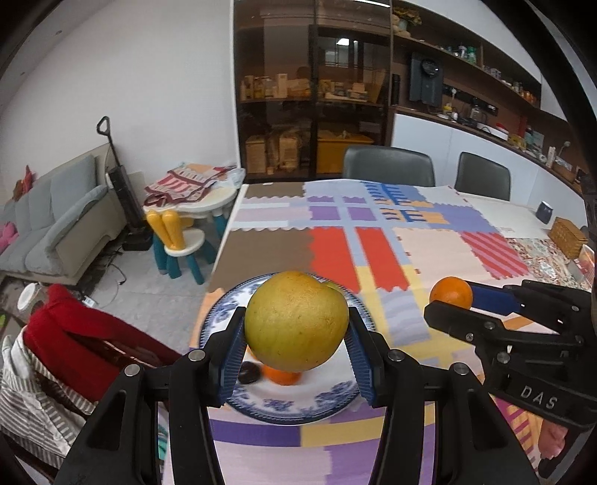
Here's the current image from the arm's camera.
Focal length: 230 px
The physical width of the green fruit near x=295, y=317 comes out to 1.7in.
Seen from the camera, of the blue-and-white plate and the large orange near x=452, y=290 the further one is the blue-and-white plate.
